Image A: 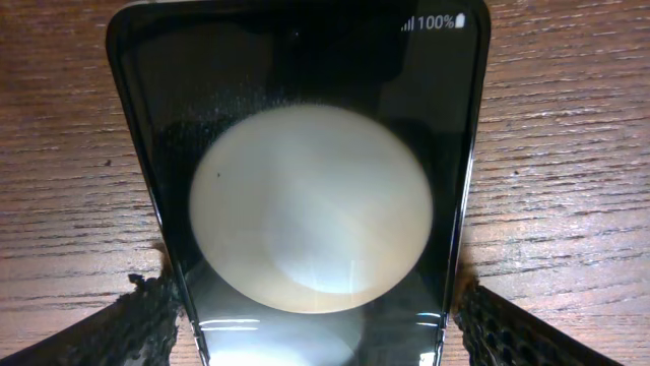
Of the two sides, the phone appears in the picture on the left.
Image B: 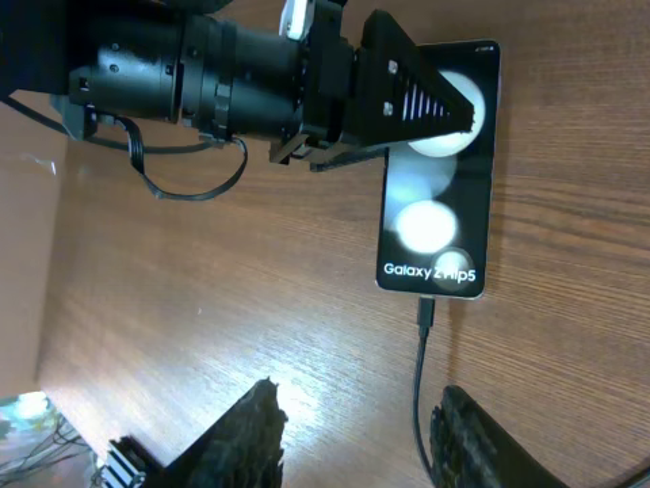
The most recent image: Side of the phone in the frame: right.
